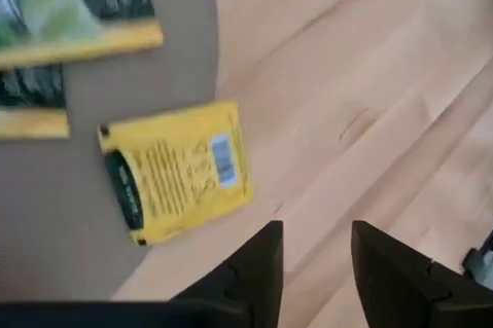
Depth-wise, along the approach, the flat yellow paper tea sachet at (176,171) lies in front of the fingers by 0.072 m.
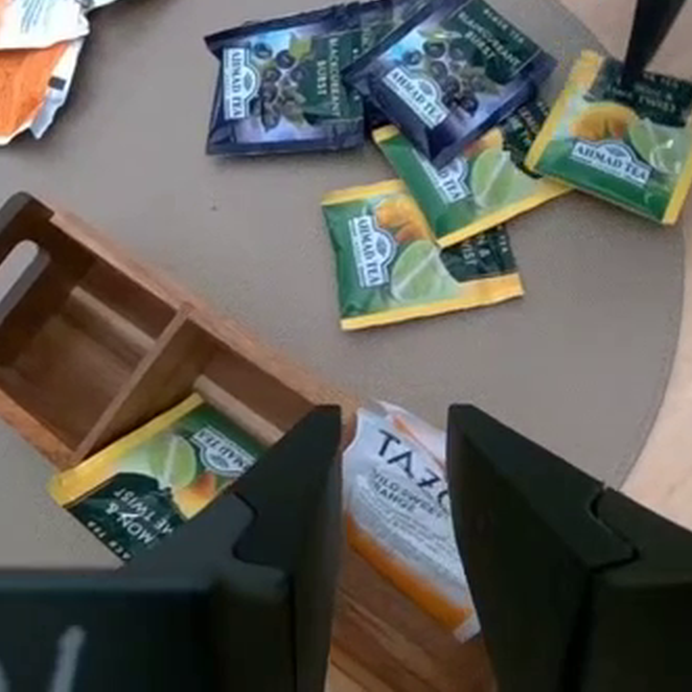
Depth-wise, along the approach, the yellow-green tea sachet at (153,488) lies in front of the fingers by 0.102 m.
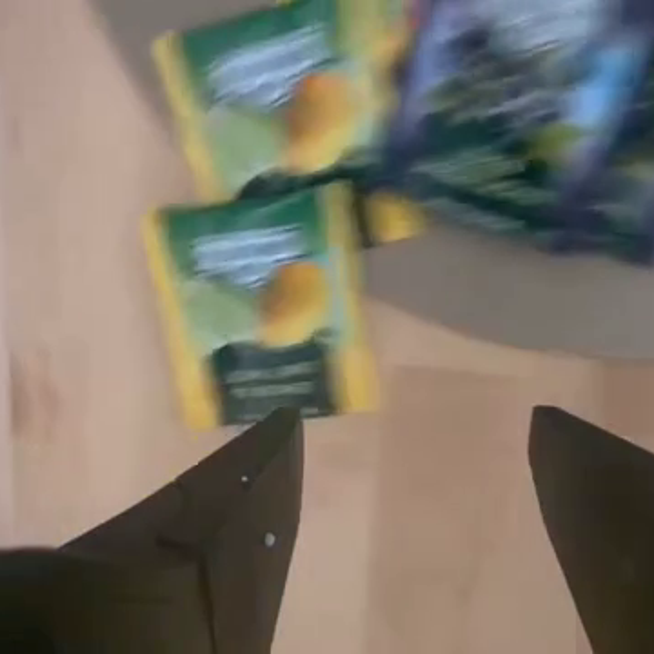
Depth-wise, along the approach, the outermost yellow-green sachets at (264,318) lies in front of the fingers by 0.083 m.
